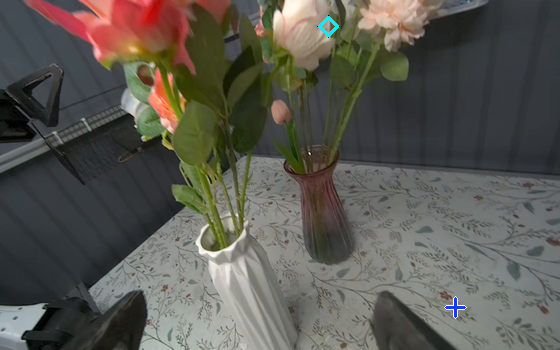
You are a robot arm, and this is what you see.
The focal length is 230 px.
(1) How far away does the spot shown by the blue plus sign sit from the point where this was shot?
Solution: Close to 38.5cm.
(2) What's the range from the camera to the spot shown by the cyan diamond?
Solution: Maybe 22.9cm.
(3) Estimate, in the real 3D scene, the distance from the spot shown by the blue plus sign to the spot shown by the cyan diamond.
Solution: approx 41.9cm
